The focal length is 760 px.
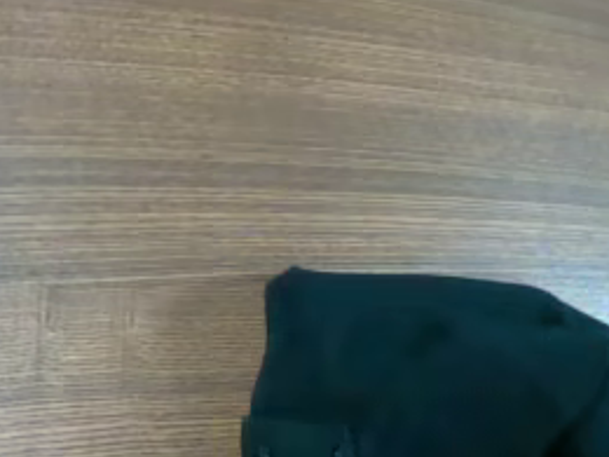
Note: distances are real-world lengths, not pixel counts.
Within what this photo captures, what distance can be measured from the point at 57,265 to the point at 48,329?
0.094 ft

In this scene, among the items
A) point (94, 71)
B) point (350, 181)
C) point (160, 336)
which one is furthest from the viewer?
point (350, 181)

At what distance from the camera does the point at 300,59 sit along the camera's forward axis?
0.419 meters

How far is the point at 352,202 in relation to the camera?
0.405 meters

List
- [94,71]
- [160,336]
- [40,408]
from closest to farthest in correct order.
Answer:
[40,408] → [160,336] → [94,71]

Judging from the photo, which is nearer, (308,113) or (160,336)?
(160,336)

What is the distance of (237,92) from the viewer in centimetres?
40.3

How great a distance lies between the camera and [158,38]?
15.63 inches

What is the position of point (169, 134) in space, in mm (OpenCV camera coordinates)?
(-66, -47, 385)

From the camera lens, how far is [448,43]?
0.453 meters

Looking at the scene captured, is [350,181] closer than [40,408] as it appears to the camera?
No

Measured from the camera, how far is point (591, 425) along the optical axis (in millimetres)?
380

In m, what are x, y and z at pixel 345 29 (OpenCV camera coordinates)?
(0.024, -0.114, 0.433)

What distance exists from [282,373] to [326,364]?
0.071 ft

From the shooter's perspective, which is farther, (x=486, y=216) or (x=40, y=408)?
(x=486, y=216)

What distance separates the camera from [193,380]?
1.167 ft

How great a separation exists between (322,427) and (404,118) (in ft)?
0.582

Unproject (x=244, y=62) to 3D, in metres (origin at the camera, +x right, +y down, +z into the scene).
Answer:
(-0.031, -0.089, 0.408)

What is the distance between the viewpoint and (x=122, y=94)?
383 millimetres

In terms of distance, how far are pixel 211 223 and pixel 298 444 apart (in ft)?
0.371

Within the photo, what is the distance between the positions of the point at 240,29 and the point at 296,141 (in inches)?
2.73

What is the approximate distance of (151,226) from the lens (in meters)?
0.370

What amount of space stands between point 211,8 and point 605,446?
307 millimetres
